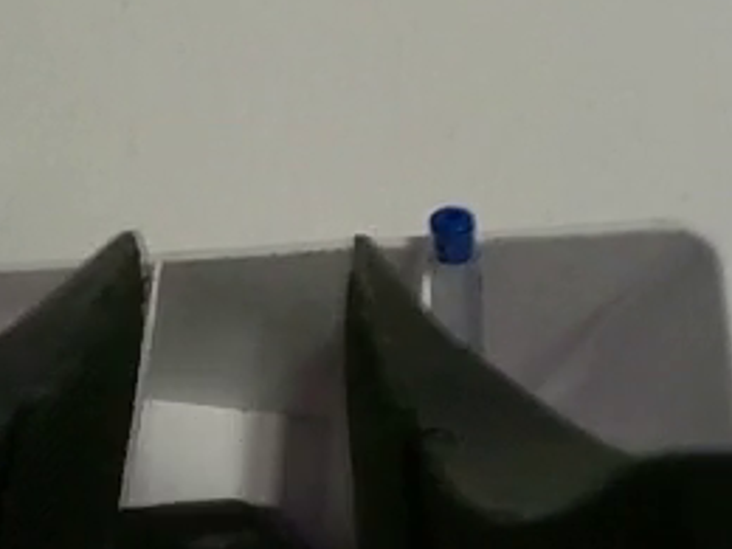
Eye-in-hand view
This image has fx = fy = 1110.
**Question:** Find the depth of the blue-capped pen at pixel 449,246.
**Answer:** 0.200 m or so.

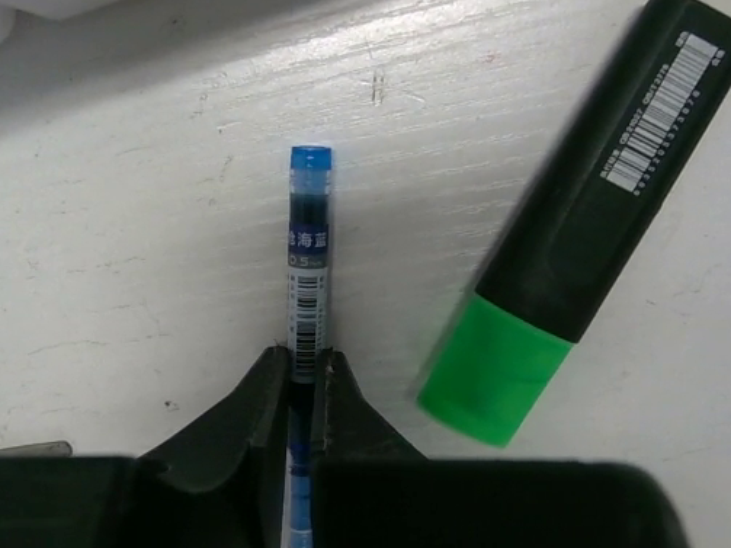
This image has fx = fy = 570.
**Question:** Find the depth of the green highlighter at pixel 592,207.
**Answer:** 0.127 m or so.

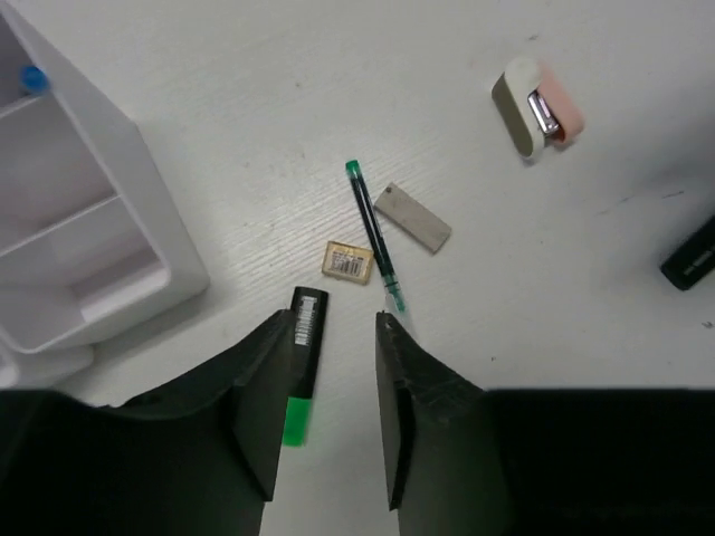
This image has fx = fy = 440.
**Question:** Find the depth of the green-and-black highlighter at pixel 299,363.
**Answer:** 0.290 m or so.

